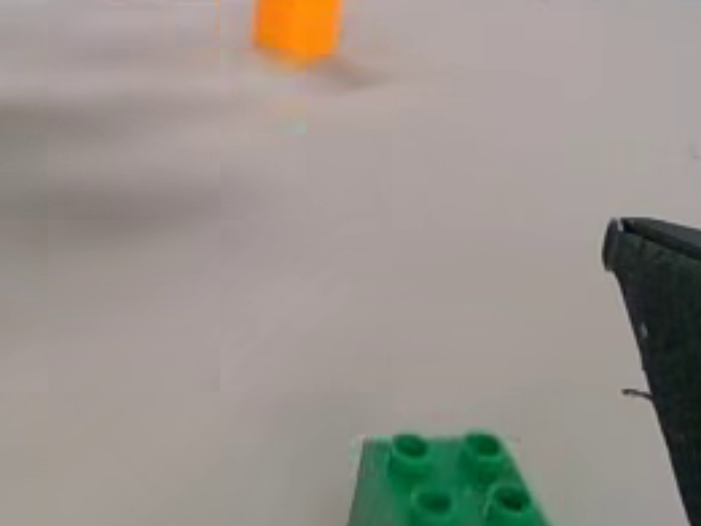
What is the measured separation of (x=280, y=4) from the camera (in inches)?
21.23

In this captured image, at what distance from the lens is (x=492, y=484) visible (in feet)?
0.726

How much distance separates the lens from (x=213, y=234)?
1.257 feet

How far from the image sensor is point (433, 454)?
8.66 inches

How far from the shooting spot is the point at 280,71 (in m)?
0.545

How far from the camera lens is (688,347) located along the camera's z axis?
9.5cm

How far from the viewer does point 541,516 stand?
215 millimetres

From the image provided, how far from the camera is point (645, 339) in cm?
10.5

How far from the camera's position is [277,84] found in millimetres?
530
